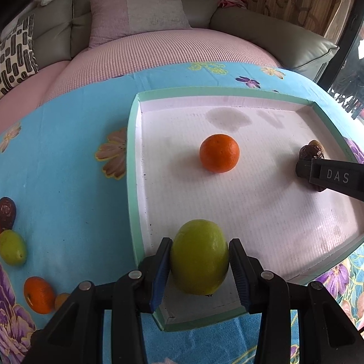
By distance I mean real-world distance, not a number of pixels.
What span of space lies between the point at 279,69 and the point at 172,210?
476 millimetres

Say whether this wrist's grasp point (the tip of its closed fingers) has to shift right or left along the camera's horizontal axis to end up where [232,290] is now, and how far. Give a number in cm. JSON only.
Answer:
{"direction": "right", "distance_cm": 2.5}

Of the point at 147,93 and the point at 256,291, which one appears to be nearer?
the point at 256,291

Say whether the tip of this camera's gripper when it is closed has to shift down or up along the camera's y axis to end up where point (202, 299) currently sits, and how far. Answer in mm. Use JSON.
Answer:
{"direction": "down", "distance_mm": 42}

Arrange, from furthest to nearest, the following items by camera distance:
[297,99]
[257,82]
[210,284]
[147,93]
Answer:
[257,82]
[297,99]
[147,93]
[210,284]

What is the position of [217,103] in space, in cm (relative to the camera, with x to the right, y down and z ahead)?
(4.5, -10.8, 21.3)

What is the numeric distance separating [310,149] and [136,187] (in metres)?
0.181

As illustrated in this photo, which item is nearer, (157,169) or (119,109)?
(157,169)

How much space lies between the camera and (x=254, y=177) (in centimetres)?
16.0

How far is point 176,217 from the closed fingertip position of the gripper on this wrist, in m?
0.028

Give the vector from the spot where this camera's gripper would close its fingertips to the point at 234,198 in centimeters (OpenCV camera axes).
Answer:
(3.4, -3.2, 2.2)

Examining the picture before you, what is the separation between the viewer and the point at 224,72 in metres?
0.282

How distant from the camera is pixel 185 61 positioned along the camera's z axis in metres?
0.340

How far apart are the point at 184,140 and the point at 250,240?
0.120 m

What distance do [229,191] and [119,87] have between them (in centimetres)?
24.5

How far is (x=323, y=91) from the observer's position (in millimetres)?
312

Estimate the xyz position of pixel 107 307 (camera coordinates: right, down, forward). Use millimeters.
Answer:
(-37, 57, 60)

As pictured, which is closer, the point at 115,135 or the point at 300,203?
the point at 300,203

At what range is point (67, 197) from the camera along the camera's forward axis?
0.149 metres

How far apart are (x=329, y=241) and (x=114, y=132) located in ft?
0.910

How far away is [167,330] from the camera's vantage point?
0.072 m

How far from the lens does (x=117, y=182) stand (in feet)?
0.520

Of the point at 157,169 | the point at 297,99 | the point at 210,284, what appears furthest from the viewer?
the point at 297,99

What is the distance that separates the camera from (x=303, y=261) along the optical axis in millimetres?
118

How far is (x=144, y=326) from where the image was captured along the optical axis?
0.313 ft

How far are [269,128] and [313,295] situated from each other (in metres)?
0.204

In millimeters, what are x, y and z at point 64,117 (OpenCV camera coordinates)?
(-189, -106, 214)
